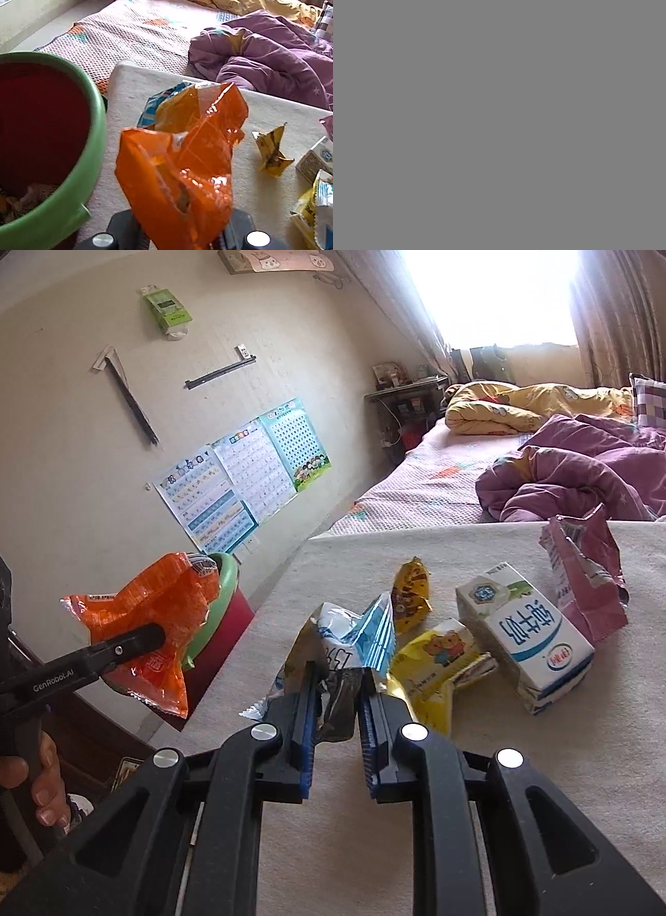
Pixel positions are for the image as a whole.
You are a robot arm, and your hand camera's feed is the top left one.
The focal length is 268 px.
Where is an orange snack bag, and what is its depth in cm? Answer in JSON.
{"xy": [183, 171], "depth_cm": 8.4}
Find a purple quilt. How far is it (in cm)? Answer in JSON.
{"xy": [282, 58], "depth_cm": 87.1}
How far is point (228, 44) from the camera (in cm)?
101.6
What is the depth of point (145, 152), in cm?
8.2
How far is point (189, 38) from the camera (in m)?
1.26
